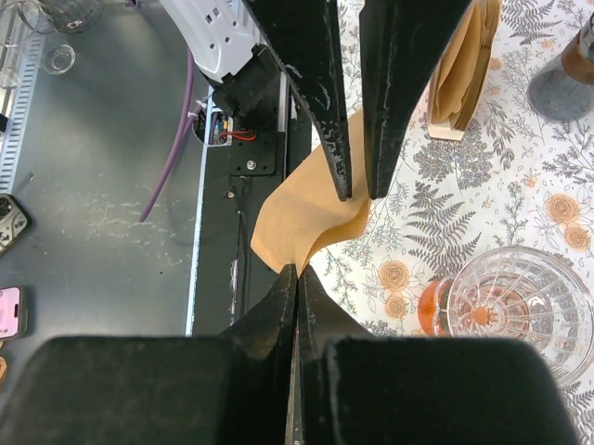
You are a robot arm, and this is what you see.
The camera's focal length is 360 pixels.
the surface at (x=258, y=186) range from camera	54 centimetres.
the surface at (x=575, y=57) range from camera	42 centimetres.
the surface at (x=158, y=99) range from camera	60 centimetres.
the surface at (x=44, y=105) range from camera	64 centimetres.
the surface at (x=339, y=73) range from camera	9 centimetres.
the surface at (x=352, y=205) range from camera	14 centimetres.
